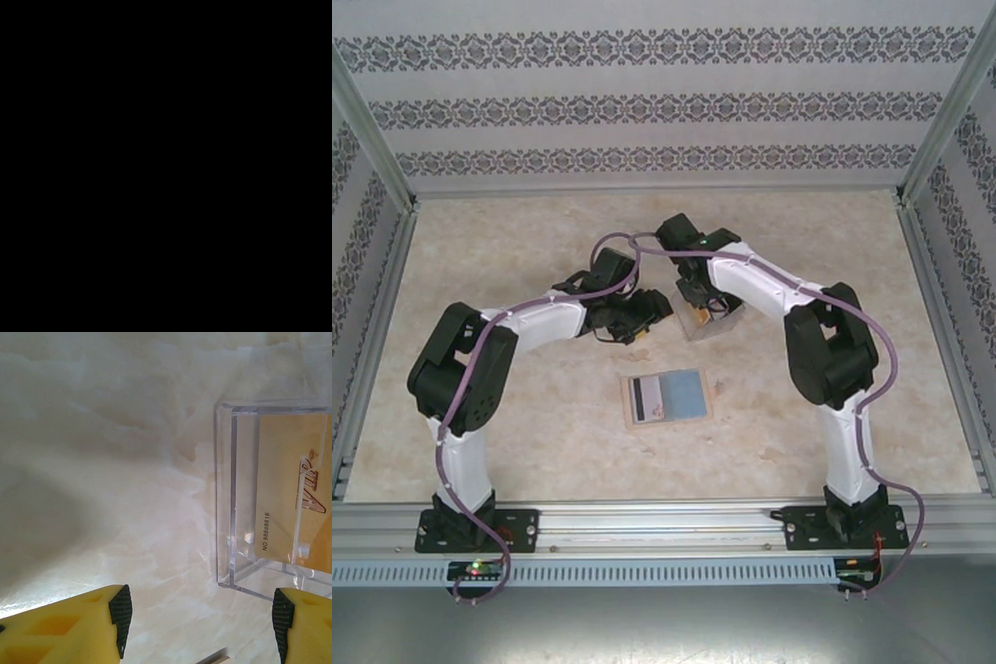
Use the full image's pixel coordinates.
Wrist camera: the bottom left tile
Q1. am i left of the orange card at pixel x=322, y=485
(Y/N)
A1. Y.

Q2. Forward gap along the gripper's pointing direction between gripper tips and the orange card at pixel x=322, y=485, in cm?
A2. Approx. 6.0 cm.

